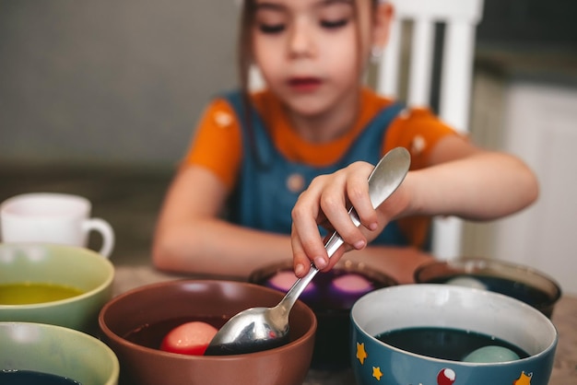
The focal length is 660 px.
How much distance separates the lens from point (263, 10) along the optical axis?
102 centimetres

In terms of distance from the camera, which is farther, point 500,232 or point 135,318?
point 500,232

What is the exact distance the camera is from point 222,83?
3.42 meters

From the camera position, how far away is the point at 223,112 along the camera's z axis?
126 cm

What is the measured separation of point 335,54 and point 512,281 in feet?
1.60

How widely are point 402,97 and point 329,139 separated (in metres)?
0.30

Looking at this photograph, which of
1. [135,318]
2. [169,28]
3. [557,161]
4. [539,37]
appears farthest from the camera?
[169,28]

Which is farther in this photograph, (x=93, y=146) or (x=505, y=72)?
(x=93, y=146)

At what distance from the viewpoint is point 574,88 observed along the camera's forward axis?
1852 mm

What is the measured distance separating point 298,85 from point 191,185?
25 cm

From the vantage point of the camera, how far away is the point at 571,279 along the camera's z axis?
195 centimetres

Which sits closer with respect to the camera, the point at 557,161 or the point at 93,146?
the point at 557,161

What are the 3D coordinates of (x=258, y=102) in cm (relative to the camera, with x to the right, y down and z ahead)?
(-6, -18, 129)

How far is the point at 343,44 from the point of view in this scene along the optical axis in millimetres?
1039

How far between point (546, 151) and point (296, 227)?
5.19ft

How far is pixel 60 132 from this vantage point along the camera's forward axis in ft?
11.7

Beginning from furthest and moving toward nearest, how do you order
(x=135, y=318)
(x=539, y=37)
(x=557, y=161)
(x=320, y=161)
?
(x=539, y=37), (x=557, y=161), (x=320, y=161), (x=135, y=318)

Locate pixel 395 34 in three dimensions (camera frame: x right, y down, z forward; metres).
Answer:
(0.22, -0.33, 1.38)

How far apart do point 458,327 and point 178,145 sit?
307cm

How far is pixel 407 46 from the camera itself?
2.13 meters

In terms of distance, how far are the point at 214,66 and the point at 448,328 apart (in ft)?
9.83

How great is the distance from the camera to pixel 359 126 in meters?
1.23

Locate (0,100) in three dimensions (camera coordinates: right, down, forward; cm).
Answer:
(-155, -49, 356)
